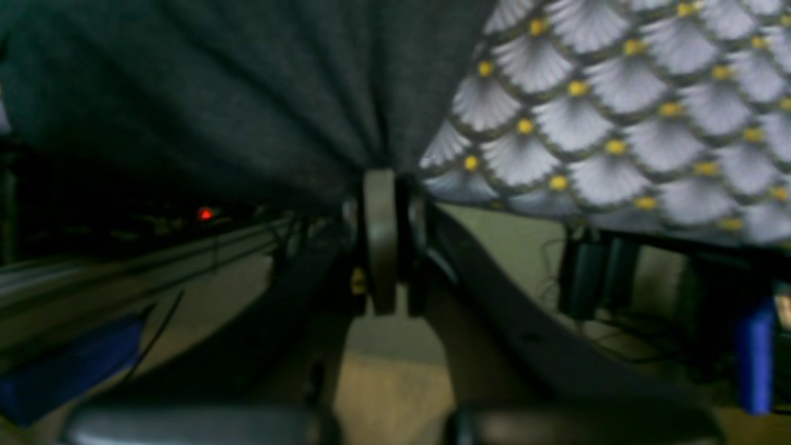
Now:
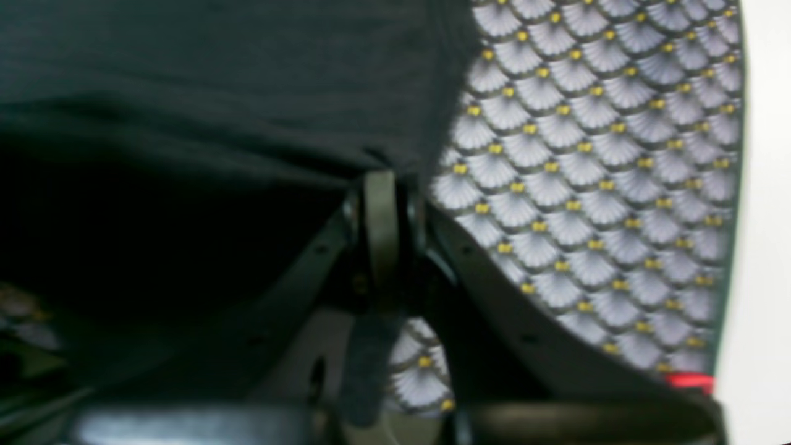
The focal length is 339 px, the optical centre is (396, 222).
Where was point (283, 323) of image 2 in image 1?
on the gripper
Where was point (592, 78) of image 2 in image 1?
out of view
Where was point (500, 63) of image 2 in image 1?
out of view
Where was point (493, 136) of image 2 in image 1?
out of view
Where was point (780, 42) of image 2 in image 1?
out of view
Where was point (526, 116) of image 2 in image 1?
out of view
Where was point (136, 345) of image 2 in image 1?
[136, 103]
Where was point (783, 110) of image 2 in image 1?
out of view
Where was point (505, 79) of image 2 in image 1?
out of view
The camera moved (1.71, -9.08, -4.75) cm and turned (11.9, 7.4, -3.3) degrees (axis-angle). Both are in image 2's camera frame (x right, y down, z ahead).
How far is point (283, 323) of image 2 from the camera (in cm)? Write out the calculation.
Same point in image 1: it moves with the camera, so can't triangulate
Estimated depth ≈ 6.1 cm
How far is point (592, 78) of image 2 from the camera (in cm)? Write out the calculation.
Same point in image 1: out of view, so can't triangulate
Estimated depth ≈ 23.0 cm
